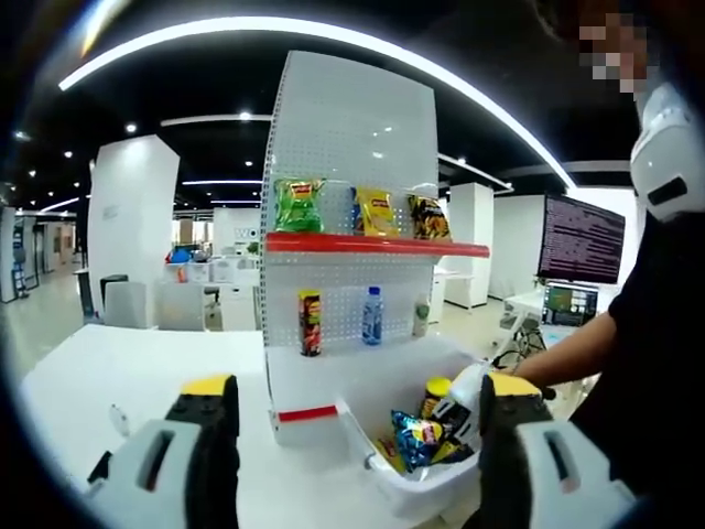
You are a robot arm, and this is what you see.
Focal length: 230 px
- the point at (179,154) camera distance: 2.77 m
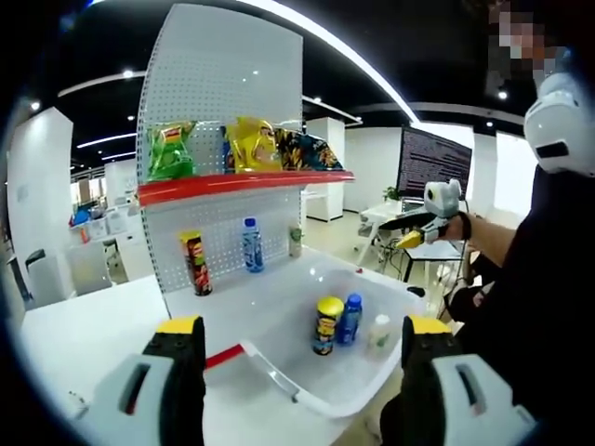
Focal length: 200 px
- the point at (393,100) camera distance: 2.60 m
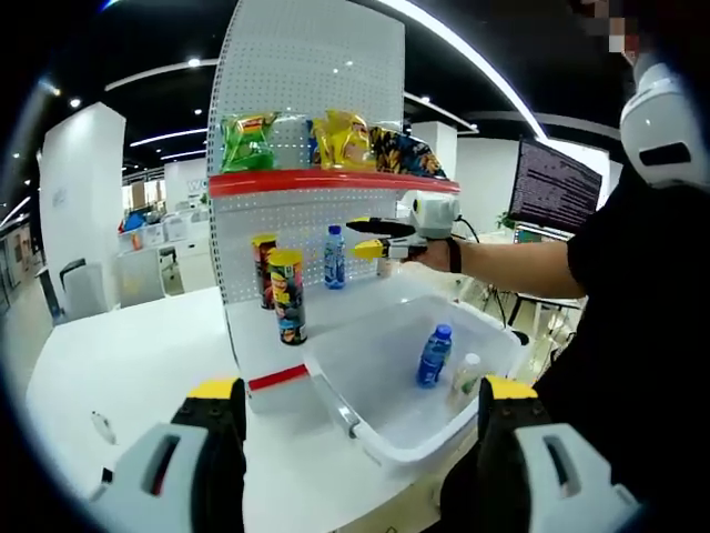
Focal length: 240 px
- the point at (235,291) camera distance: 0.67 m
